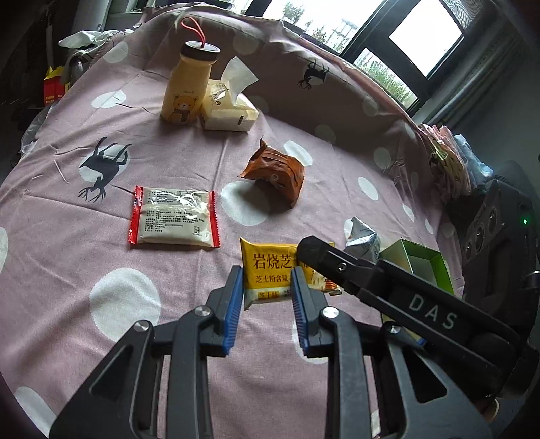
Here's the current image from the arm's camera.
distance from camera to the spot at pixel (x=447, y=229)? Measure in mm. 637
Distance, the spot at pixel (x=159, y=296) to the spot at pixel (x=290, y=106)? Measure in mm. 507
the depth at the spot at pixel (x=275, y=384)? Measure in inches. 6.0
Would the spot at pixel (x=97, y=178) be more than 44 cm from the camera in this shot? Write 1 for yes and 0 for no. 0
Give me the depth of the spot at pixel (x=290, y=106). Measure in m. 0.478
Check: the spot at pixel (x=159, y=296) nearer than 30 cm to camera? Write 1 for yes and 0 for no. 1
